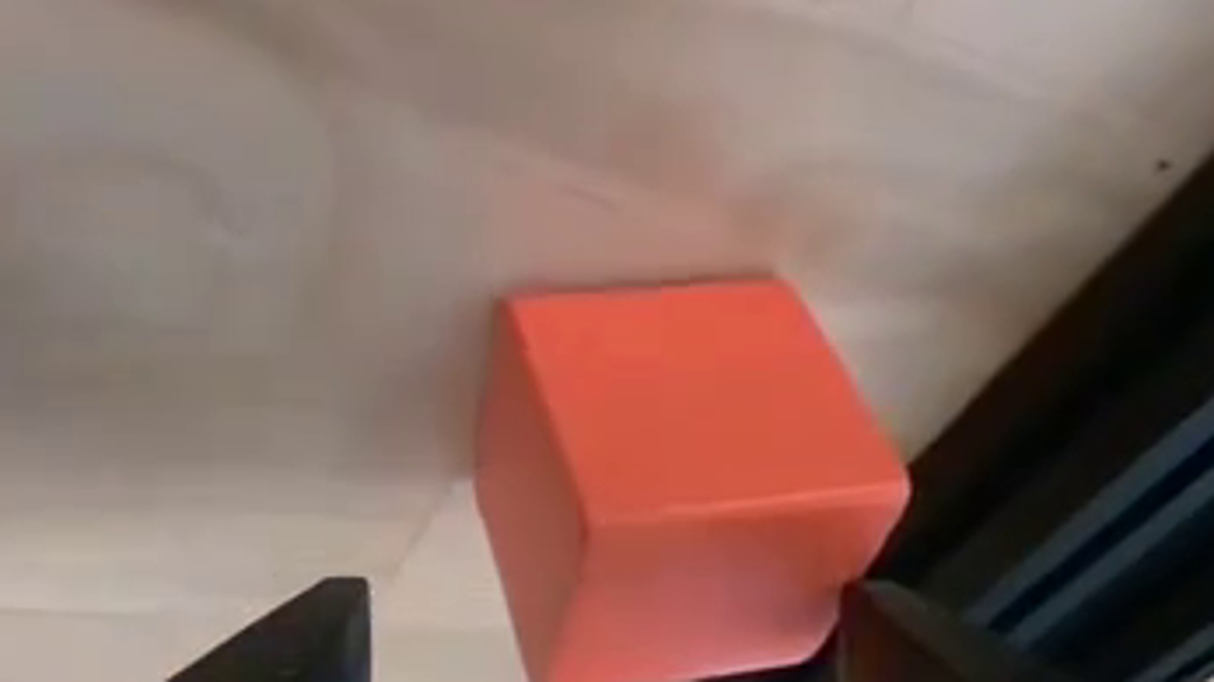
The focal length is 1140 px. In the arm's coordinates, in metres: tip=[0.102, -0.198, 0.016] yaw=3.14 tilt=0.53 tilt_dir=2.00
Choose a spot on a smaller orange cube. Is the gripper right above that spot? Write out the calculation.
Smaller orange cube: at (690, 470)
Spot straight below the gripper: (608, 621)
Gap right in the image ≈ 0.007 m
Gap up in the image ≈ 0.018 m
Image right, in the arm's axes = (cos(yaw), sin(yaw)) = (cos(3.14), sin(3.14)) = (-1.000, 0.002)
Image up, in the arm's axes = (-sin(yaw), cos(yaw)) = (-0.002, -1.000)
Move = gap right × image right + gap up × image up = 0.007 × (-1.000, 0.002) + 0.018 × (-0.002, -1.000) = (-0.007, -0.018) m
Target = tip + move = (0.102, -0.198) + (-0.007, -0.018) = (0.095, -0.216) m
Distance to move = √((-0.007)² + (-0.018)²) = 0.019 m
Lined up (within 0.02 m)? 0.019 < 0.02, so yes
